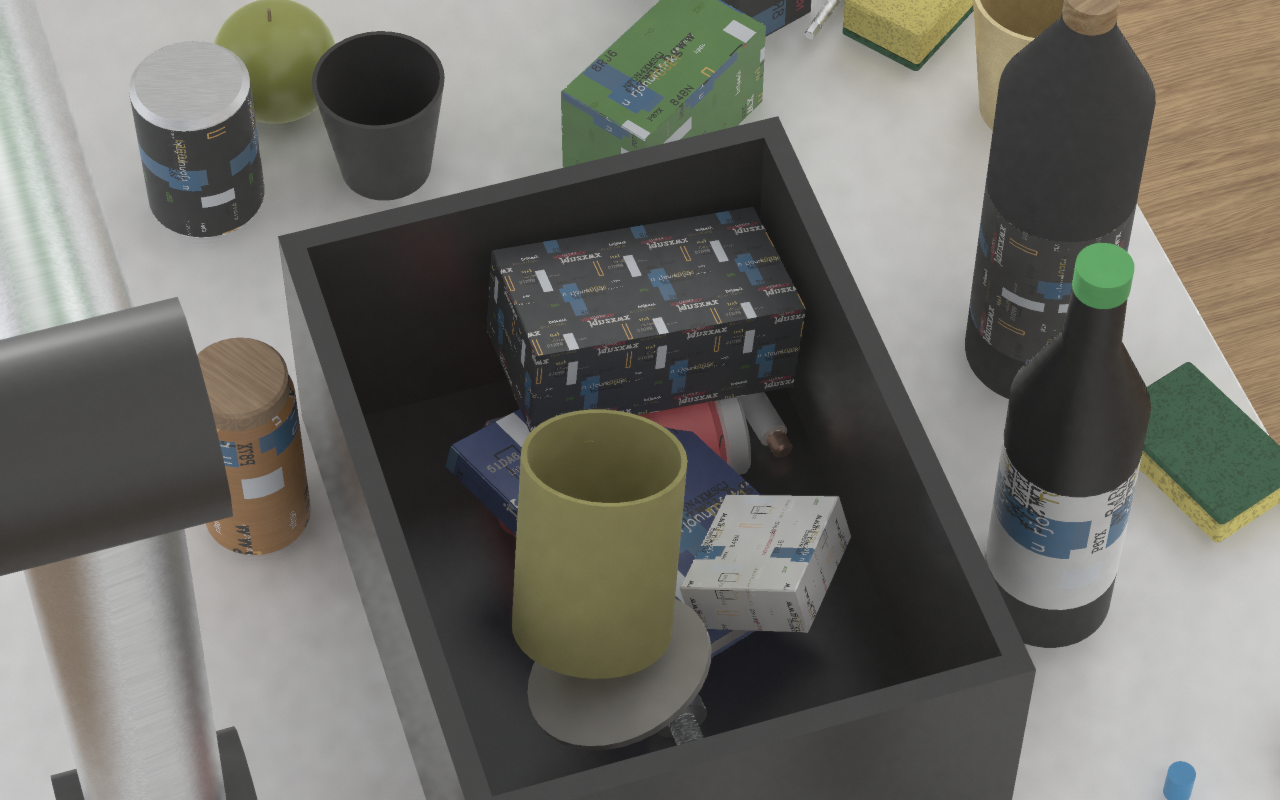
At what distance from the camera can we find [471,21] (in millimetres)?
2183

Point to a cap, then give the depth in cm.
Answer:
[1179,781], 180.8 cm

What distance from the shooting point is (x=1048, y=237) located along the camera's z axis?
1.866 m

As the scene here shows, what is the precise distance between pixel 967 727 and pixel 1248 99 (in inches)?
70.84

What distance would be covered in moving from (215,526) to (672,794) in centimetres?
38.5

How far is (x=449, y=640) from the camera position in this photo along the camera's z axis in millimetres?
1883

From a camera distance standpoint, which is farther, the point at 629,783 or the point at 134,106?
the point at 134,106

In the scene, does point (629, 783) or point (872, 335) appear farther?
point (872, 335)

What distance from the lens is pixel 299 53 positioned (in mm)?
2075

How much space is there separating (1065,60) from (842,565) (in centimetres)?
33.1

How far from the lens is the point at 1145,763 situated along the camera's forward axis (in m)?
1.839

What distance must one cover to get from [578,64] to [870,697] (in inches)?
25.19

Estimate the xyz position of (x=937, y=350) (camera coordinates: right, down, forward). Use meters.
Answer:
(0.184, -0.031, 2.016)

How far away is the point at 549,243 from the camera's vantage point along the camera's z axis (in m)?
1.886

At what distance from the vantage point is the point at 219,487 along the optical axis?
122.0 centimetres

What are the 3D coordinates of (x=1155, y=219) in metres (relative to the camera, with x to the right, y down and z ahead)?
(0.517, -0.181, 3.275)

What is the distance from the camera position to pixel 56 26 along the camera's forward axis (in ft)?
7.150

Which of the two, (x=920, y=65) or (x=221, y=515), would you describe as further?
(x=920, y=65)
